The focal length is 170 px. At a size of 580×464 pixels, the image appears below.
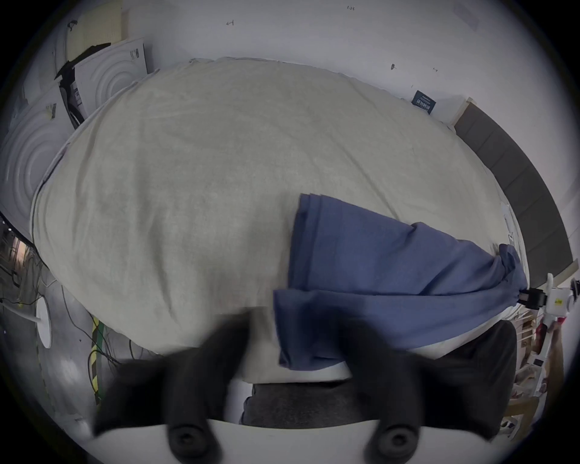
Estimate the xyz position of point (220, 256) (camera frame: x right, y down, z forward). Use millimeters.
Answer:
(-63, 21, 145)

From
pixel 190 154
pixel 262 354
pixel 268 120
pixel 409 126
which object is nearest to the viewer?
pixel 262 354

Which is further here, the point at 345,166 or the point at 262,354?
the point at 345,166

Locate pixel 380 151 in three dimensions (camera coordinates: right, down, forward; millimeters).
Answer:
(154, -140, 248)

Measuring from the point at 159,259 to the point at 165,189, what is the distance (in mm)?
84

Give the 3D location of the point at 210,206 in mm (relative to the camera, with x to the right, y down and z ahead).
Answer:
(-81, -27, 161)

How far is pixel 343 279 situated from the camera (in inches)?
5.66

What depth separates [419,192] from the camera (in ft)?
0.736

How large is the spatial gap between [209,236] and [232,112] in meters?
0.228

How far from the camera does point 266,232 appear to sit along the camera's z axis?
0.528 feet

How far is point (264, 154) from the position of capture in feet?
0.652

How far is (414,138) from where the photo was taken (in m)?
0.325

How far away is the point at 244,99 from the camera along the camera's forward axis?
0.266m

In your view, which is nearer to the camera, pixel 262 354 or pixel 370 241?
pixel 262 354

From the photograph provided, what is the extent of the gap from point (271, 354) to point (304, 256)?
9.1cm

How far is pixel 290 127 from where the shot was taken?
232 mm

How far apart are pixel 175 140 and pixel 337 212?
0.819ft

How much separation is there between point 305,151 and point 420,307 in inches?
9.43

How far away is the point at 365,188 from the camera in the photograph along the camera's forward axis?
0.655 feet

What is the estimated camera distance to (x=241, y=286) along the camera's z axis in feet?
0.455

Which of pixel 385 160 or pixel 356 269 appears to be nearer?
pixel 356 269

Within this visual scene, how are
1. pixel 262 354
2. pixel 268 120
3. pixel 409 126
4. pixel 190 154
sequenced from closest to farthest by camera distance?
pixel 262 354, pixel 190 154, pixel 268 120, pixel 409 126

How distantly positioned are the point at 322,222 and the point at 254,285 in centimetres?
8.0
